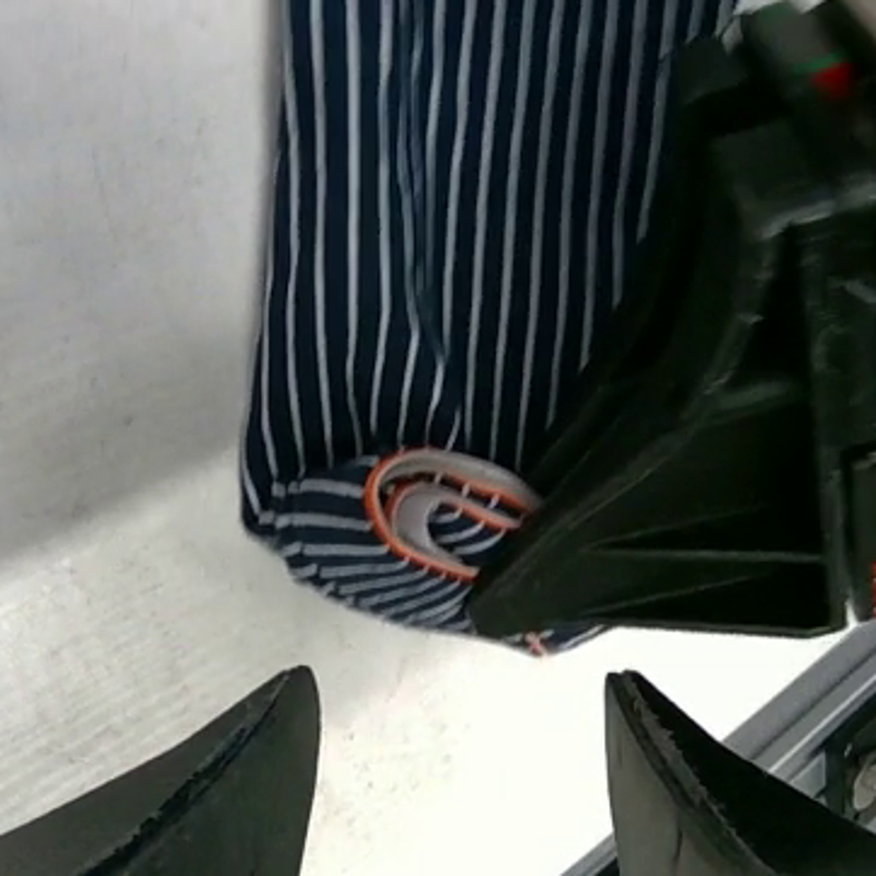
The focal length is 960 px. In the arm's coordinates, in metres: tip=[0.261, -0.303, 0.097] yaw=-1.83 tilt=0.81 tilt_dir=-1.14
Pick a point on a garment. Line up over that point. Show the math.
Garment: pixel (470, 129)
Spot straight below the gripper: (242, 539)
Offset right in the picture ≈ 0.058 m
Offset up in the picture ≈ 0.083 m
Picture right, in the arm's axes = (cos(yaw), sin(yaw)) = (cos(-1.83), sin(-1.83)) = (-0.256, -0.967)
Picture up, in the arm's axes = (-sin(yaw), cos(yaw)) = (0.967, -0.256)
Move = offset right × picture right + offset up × picture up = 0.058 × (-0.256, -0.967) + 0.083 × (0.967, -0.256) = (0.065, -0.077) m
Goal = tip + move = (0.261, -0.303) + (0.065, -0.077) = (0.326, -0.380) m
Distance to move = √(0.065² + (-0.077)²) = 0.101 m
Lined up before the move (within 0.02 m)? 0.101 ≥ 0.02, so no
